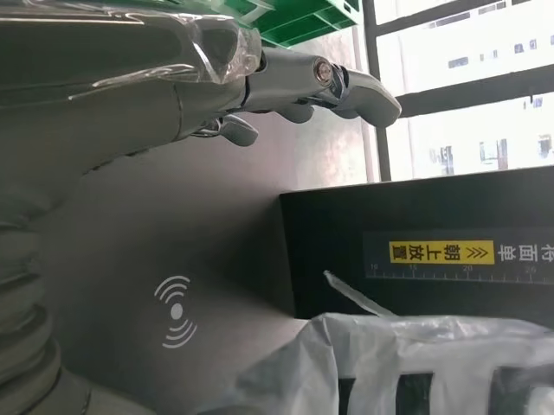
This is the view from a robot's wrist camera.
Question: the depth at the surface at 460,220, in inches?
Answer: Its depth is about 12.2 inches.

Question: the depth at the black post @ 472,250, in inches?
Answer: Its depth is about 12.0 inches.

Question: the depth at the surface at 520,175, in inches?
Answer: Its depth is about 11.0 inches.

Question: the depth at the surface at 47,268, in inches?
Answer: Its depth is about 7.8 inches.

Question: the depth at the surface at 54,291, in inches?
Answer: Its depth is about 7.9 inches.

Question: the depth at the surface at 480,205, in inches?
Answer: Its depth is about 11.8 inches.

